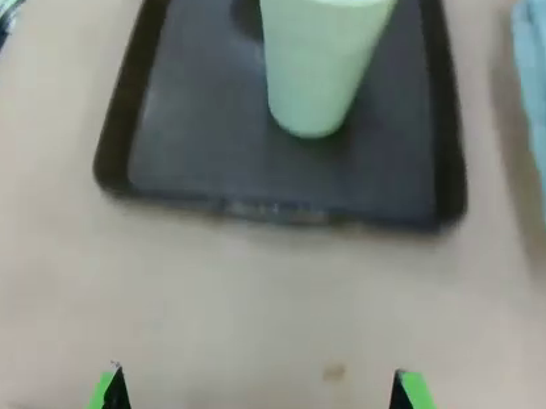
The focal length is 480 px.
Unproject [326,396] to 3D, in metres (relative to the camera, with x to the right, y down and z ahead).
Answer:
(0.038, 0.132, 0.310)

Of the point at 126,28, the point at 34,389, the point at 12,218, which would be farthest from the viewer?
the point at 126,28

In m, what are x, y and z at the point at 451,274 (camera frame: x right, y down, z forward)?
(0.137, 0.051, 0.346)

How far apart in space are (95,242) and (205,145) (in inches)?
4.58

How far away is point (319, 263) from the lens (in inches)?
13.70

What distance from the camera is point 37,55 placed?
425mm

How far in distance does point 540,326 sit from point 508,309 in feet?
0.11

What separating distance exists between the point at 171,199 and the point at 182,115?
76 mm

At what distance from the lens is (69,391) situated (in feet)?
1.00

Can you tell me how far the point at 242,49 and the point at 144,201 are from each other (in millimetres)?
165

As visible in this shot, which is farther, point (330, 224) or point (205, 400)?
point (330, 224)

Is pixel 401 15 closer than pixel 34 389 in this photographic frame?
No

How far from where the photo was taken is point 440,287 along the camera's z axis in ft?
1.12

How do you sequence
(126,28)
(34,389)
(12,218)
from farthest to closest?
1. (126,28)
2. (12,218)
3. (34,389)

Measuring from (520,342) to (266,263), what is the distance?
0.21 meters

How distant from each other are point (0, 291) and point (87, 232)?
88 millimetres

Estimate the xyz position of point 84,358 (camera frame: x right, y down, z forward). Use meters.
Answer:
(-0.137, 0.110, 0.316)

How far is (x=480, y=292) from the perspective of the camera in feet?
1.12

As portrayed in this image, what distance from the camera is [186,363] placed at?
12.47 inches

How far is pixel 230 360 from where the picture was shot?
1.045 feet

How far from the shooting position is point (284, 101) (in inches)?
13.81

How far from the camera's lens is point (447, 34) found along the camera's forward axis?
418 mm

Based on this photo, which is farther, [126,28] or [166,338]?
[126,28]
